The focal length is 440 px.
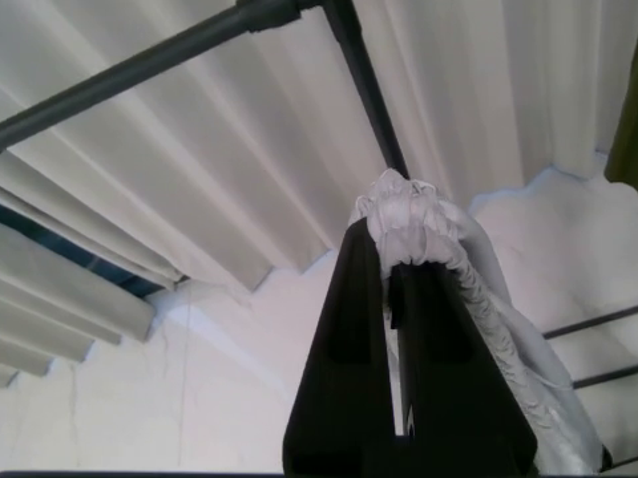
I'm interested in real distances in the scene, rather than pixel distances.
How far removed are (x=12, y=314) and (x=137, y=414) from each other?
0.587 m

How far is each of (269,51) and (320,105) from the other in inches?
7.73

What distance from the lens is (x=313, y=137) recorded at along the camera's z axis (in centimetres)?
124.4

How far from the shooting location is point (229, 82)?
1.033 metres

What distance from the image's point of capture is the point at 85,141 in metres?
1.104

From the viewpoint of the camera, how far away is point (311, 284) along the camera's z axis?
157.1 cm

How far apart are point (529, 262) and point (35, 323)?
1.779 meters

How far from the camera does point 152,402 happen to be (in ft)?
5.183

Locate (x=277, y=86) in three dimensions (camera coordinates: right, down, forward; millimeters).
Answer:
(-103, -385, 1099)

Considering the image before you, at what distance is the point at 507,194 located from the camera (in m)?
1.437

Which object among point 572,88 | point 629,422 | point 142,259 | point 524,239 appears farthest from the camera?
point 142,259

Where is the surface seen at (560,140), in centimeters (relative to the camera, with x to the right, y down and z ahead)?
(74.4, -30.6, 128.2)

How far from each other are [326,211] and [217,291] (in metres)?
0.602

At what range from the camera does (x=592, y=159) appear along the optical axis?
1267mm

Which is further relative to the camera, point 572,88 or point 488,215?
point 488,215

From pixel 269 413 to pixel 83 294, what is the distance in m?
0.784

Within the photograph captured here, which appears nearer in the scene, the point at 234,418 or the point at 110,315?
the point at 234,418

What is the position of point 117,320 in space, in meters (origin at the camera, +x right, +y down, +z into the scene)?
(-0.754, 0.308, 1.664)

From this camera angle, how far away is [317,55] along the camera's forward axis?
1018mm

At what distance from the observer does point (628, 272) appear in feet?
3.770

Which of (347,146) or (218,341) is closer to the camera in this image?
(347,146)

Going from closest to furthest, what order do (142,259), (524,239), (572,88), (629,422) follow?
(629,422) < (572,88) < (524,239) < (142,259)

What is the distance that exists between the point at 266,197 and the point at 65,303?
2.629 ft
